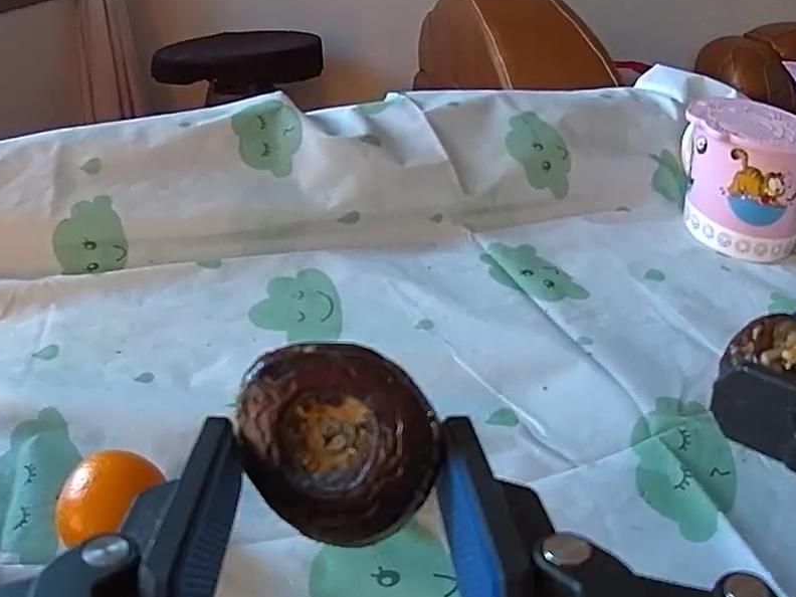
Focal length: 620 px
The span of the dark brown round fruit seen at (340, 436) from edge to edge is 0.04 meters.
